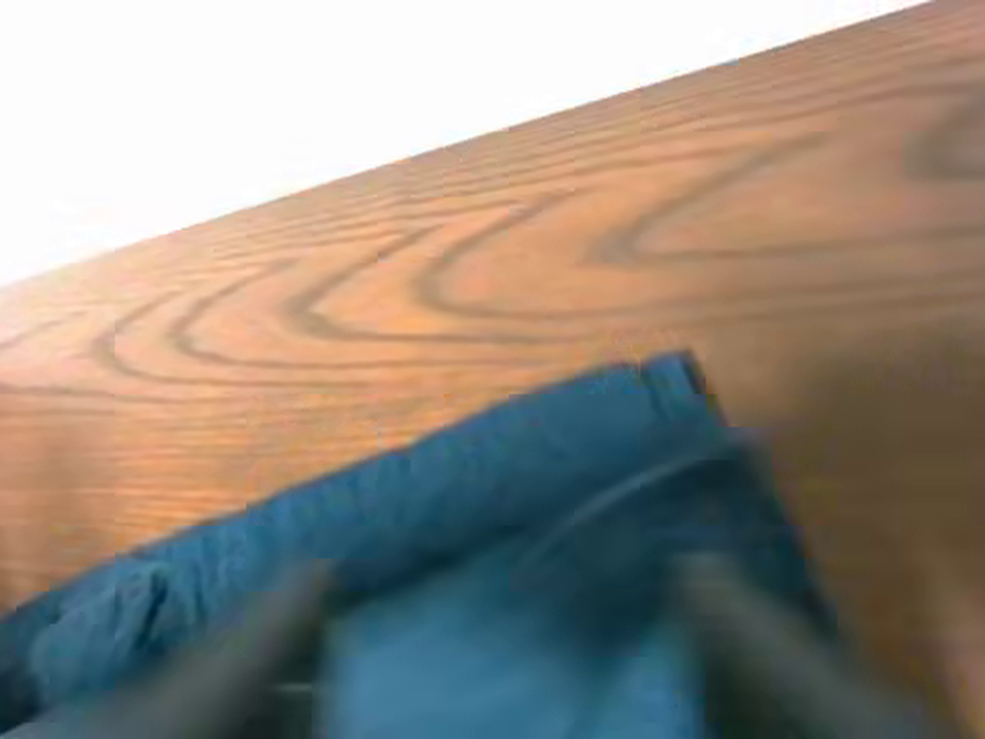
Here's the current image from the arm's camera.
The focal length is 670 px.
- For alignment with the blue cloth @ (466, 536), is a left correction of the hand required? (Y/N)
- Y.
- What's the remaining forward stroke to the blue cloth @ (466, 536)? No need to be exact. Don't use digits.
- Fifteen centimetres.
